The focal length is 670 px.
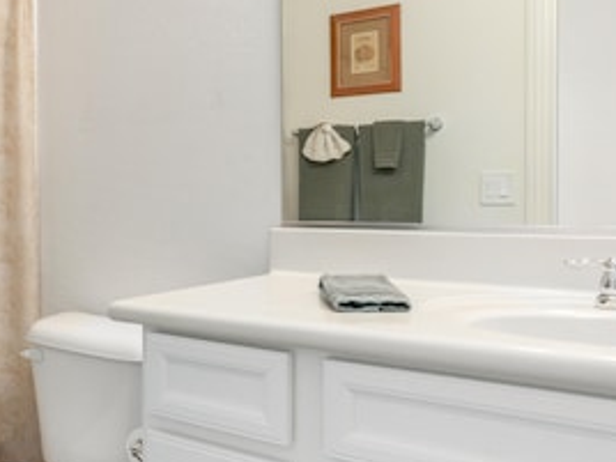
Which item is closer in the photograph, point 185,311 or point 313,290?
point 185,311

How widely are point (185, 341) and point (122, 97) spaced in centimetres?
87

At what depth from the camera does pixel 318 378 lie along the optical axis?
0.95 m

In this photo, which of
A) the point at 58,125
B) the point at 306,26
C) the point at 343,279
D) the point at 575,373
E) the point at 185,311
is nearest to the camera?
the point at 575,373

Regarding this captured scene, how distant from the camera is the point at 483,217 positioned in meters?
1.36

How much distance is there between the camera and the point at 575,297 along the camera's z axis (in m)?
1.25

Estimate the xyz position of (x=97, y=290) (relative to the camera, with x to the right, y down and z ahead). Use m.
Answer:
(-0.57, 0.16, 1.74)

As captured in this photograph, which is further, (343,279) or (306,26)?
(306,26)

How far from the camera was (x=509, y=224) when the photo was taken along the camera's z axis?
4.41 feet

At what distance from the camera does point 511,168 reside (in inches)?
53.1

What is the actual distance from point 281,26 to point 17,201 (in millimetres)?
882

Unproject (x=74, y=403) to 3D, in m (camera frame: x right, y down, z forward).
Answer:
(-0.53, 0.39, 1.48)

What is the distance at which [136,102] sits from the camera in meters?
1.65

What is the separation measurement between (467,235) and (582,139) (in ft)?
0.84

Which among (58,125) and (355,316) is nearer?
(355,316)

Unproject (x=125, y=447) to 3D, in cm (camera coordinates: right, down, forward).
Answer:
(-41, 48, 146)

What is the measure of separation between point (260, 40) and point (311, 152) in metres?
0.29

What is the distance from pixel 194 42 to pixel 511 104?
2.35 ft

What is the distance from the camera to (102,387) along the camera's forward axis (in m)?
1.45

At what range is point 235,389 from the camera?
3.25 feet

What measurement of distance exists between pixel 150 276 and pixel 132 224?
0.14 metres

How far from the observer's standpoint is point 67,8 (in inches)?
68.3

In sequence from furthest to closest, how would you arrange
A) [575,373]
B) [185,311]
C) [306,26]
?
[306,26]
[185,311]
[575,373]
